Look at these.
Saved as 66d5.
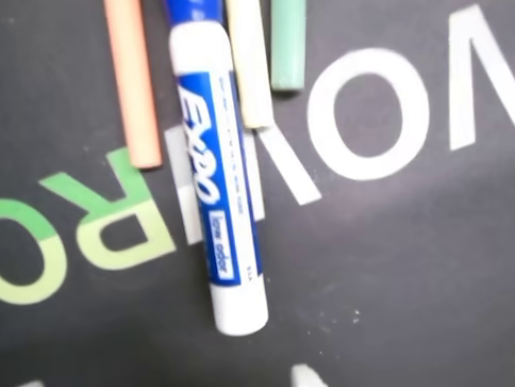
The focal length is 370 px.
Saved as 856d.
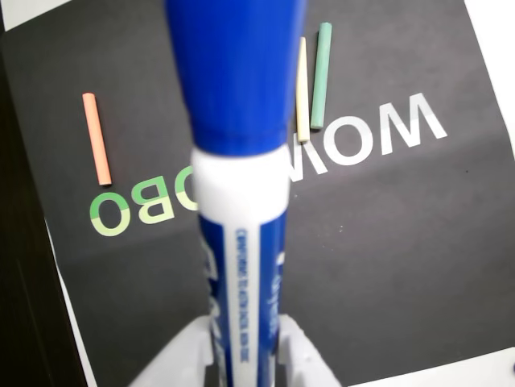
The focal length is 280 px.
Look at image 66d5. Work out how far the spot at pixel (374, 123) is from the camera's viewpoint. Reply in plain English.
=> Maybe 12.0 cm.
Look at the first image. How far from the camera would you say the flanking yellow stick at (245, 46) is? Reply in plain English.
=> The camera is 10.9 cm from the flanking yellow stick at (245, 46).
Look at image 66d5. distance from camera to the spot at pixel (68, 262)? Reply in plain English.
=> Roughly 13.6 cm.
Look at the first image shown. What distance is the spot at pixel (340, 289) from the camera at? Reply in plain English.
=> It's 13.5 cm away.
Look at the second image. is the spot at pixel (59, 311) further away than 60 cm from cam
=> yes
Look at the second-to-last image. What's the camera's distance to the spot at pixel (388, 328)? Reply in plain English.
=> Roughly 13.8 cm.
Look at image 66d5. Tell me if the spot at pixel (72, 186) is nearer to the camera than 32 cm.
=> yes
